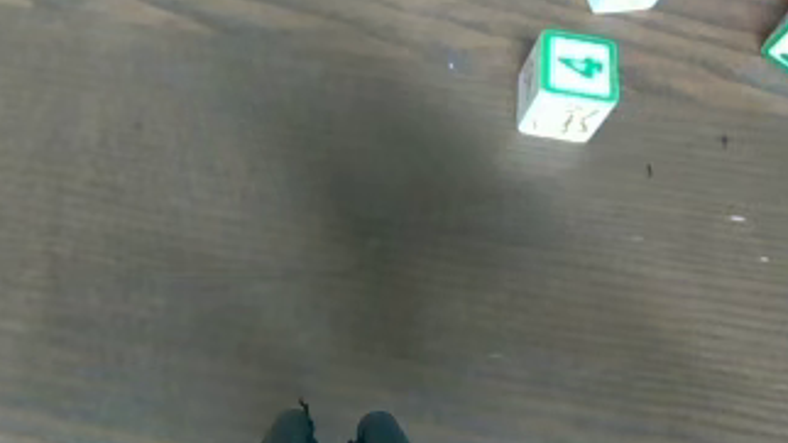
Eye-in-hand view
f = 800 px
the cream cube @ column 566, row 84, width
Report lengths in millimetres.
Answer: 37mm
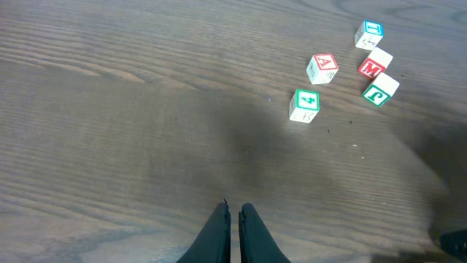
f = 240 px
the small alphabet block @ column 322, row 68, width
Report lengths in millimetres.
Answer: 43mm
